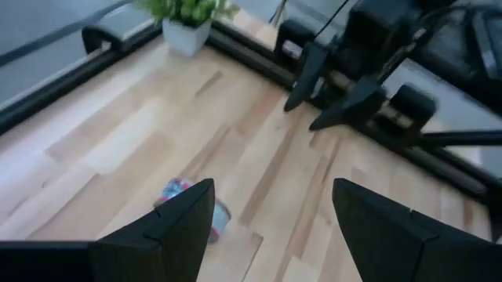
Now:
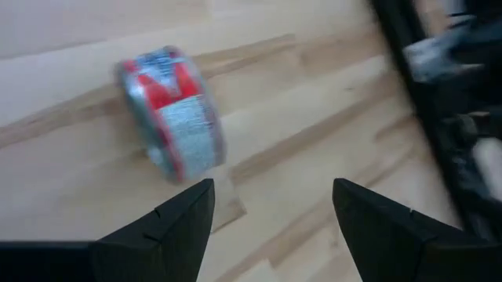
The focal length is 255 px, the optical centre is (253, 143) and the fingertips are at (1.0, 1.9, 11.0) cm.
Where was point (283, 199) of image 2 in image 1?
[280, 215]
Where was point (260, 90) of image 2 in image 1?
[228, 164]
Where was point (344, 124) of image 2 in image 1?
[287, 149]
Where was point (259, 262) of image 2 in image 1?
[290, 260]
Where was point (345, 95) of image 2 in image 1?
[277, 132]
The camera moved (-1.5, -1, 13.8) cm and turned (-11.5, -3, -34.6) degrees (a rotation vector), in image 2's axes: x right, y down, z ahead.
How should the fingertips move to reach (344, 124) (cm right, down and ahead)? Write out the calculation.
Match in image 1: (287, 149)
Lens distortion: small
Without the rotation = (287, 149) rotated by (11.5, 3, 34.6) degrees = (306, 123)
Shift in x = 306 − 344 = -38 px
Pixels from centre = 306 − 253 = 53 px
Depth = (focal length × move right − pixels from centre × move ahead) / shift = (255 × (-1.5) − 53 × 13.8) / (-38) = (-382.5 − 731.4) / (-38) = -1113.9 / (-38) = 29.3 cm
Right of the camera = (x − centre x) × depth / focal length = (344 − 253) × 29.3 / 255 = 10.5 cm
Down from the camera = (y − centre y) × depth / focal length = (124 − 143) × 29.3 / 255 = -2.2 cm
From the fingertips = (right, down, depth) − fingertips = (10.5, -2.2, 29.3) − (1.0, 1.9, 11.0) = (9.5, -4.1, 18.3) cm
Between the fingers? no
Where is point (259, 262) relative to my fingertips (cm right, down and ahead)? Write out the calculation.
Match in image 1: (290, 260)
Lens distortion: small
Without the rotation = (290, 260) rotated by (11.5, 3, 34.6) degrees = (246, 209)
Shift in y = 209 − 262 = -53 px
Pixels from centre = 209 − 143 = 66 px
Depth = (focal length × move down − pixels from centre × move ahead) / shift = (255 × (-1) − 66 × 13.8) / (-53) = (-255 − 910.8) / (-53) = -1165.8 / (-53) = 22.0 cm
Right of the camera = (x − centre x) × depth / focal length = (259 − 253) × 22.0 / 255 = 0.5 cm
Down from the camera = (y − centre y) × depth / focal length = (262 − 143) × 22.0 / 255 = 10.3 cm
From the fingertips = (right, down, depth) − fingertips = (0.5, 10.3, 22.0) − (1.0, 1.9, 11.0) = (-0.5, 8.4, 11.0) cm
Between the fingers? no
